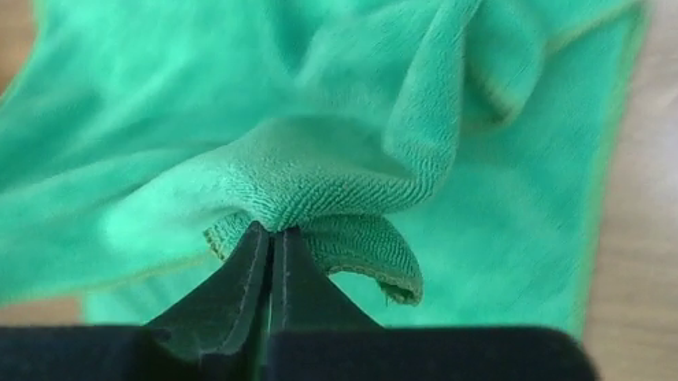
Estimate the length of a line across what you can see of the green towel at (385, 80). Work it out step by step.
True size ~ 28.5 cm
Edge pixels: (22, 71), (625, 87)
Size in the image = sqrt((625 - 22)**2 + (87 - 71)**2) = 603 px
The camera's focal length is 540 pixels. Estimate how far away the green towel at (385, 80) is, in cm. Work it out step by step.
Depth = focal length * true size / size in the image = 540 * 28.5 / 603 = 25.5 cm
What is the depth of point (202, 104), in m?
0.262
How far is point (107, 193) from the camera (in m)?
0.245
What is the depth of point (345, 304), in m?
0.090
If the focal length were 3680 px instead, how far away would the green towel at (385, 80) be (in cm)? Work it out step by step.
Depth = focal length * true size / size in the image = 3680 * 28.5 / 603 = 173.9 cm
